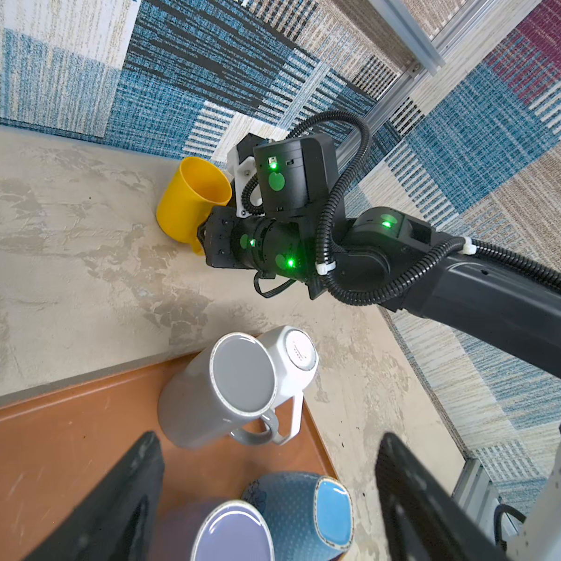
- If you compare how far the yellow mug at x=185, y=191 and the white mug at x=288, y=345 are from the gripper's fingertips, which one is closer?
- The white mug.
- In image terms, is the needed movement of the orange tray at x=2, y=474 to the left or to the right to align it with the gripper?
- Right.
- Is a 20 centimetres forward movement of the gripper going to overshoot the orange tray at x=2, y=474 with the fingertips?
- Yes.
- In the image, is the white mug at x=288, y=345 down or up with respect to the orange tray at x=2, y=474?
- Up.
